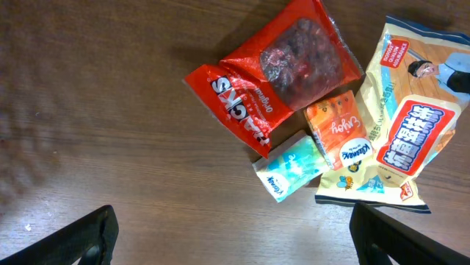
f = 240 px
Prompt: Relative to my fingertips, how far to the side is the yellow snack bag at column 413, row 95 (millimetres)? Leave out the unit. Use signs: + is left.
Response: -184

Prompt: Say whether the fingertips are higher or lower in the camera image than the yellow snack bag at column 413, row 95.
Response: lower

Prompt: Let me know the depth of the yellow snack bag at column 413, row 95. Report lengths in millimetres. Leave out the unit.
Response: 244

